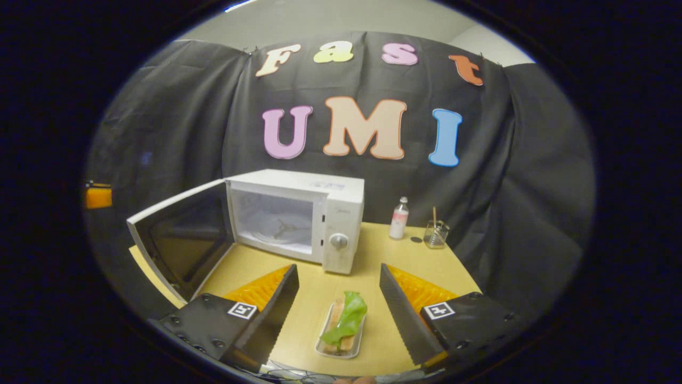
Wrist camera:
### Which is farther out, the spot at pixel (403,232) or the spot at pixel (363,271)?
The spot at pixel (403,232)

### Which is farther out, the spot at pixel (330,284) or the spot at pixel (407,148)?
The spot at pixel (407,148)

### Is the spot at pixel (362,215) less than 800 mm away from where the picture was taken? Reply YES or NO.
YES

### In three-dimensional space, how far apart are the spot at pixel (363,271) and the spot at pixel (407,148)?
594 mm

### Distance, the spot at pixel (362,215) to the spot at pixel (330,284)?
232 mm

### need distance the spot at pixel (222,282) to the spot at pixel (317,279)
273 mm

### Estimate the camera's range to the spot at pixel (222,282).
316 mm

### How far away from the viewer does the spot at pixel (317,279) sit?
418 mm

